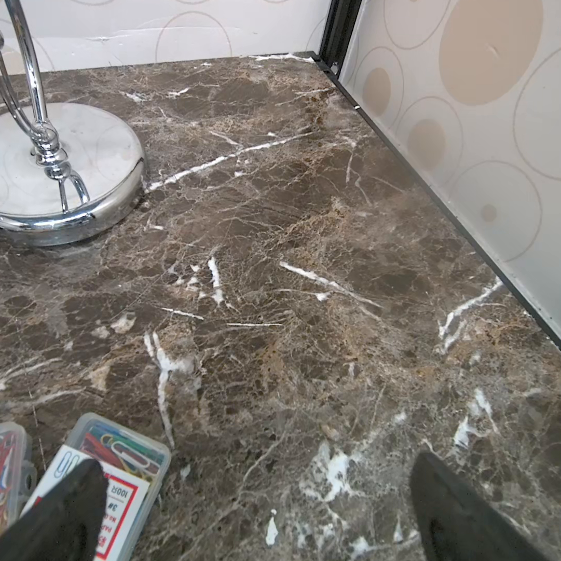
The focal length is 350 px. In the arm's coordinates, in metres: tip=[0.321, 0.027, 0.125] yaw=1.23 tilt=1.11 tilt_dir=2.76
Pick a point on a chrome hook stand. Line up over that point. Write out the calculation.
Chrome hook stand: pixel (2, 192)
Going straight down, the gripper lands at: (239, 515)
Error right in the picture ≈ -0.186 m
Error up in the picture ≈ 0.182 m
Picture right, in the arm's axes = (cos(yaw), sin(yaw)) = (cos(1.23), sin(1.23)) = (0.334, 0.942)
Picture up, in the arm's axes = (-sin(yaw), cos(yaw)) = (-0.942, 0.334)
Move = error right * picture right + error up * picture up = -0.186 * (0.334, 0.942) + 0.182 * (-0.942, 0.334) = (-0.234, -0.114) m
Target = tip + move = (0.321, 0.027) + (-0.234, -0.114) = (0.087, -0.087) m
Length of the move = sqrt((-0.234)^2 + (-0.114)^2) = 0.260 m
Lined up before the move (within 0.02 m)? 0.260 >= 0.02, so no
